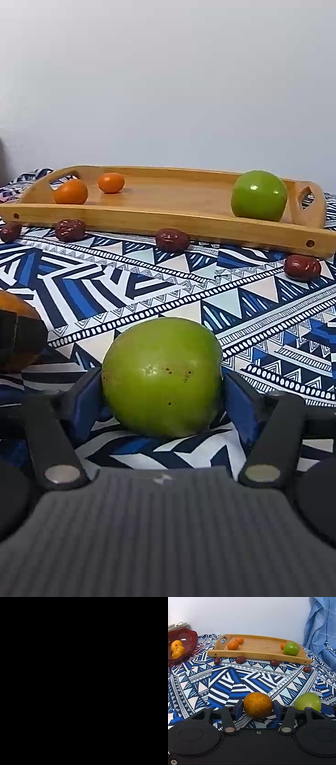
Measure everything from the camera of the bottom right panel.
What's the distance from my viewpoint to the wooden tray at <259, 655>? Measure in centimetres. Around 30.4 cm.
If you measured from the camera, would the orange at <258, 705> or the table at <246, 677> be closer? The orange, it seems.
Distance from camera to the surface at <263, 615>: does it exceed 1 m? Nope
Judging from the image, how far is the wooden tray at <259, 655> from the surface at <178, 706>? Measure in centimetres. Somewhere around 26.8 cm.
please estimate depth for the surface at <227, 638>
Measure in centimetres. It's roughly 42.5 cm from the lens.
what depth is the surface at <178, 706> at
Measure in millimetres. 156 mm from the camera.
